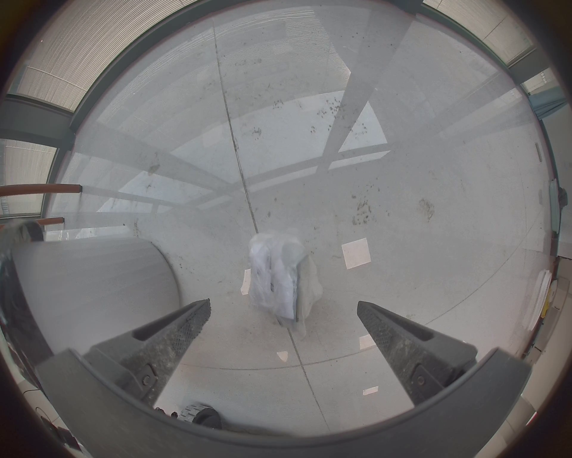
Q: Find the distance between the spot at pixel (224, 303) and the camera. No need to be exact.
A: 22cm.
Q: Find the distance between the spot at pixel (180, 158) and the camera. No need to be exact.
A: 21cm.
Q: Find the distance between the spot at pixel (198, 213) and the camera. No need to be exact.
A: 21cm.
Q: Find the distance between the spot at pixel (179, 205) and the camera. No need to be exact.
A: 22cm.
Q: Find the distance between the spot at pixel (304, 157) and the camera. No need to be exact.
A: 19cm.
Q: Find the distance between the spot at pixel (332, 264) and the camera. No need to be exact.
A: 20cm.
